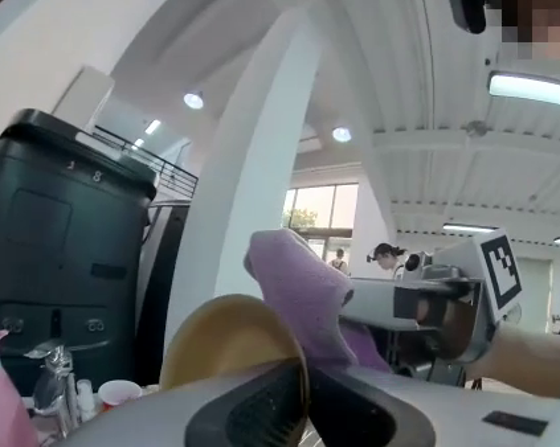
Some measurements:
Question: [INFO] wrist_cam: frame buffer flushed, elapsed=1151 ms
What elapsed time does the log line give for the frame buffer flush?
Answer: The log line gives an elapsed time of 1151 ms.

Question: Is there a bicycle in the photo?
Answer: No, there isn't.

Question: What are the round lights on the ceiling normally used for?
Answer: They are used to light up the room.

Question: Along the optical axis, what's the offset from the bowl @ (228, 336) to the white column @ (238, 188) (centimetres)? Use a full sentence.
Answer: The offset in depth of the white column @ (238, 188) relative to the bowl @ (228, 336) is 40.2 centimeters.

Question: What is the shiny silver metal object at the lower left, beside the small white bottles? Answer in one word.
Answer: Faucet

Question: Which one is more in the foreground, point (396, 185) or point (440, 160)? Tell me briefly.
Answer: Depth-wise, of point (396, 185) and point (440, 160), the nearer is point (440, 160).

